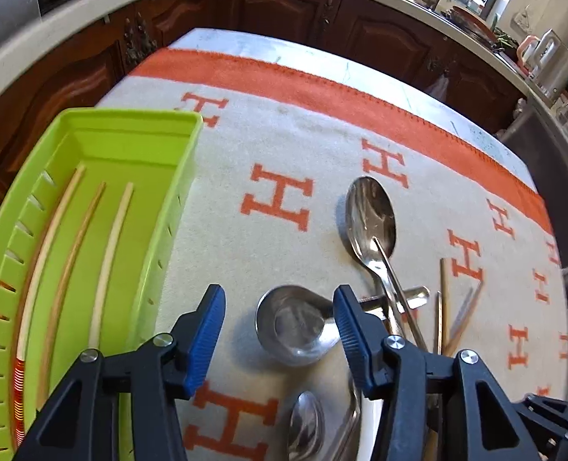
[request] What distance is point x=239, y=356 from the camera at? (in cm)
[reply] 12.9 centimetres
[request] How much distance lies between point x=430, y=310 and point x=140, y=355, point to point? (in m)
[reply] 0.181 metres
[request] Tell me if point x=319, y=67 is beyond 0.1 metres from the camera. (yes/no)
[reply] yes
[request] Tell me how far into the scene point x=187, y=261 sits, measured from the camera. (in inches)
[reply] 5.8 inches
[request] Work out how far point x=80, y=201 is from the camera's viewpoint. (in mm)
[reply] 145 millimetres
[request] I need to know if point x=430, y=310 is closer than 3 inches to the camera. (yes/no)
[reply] no
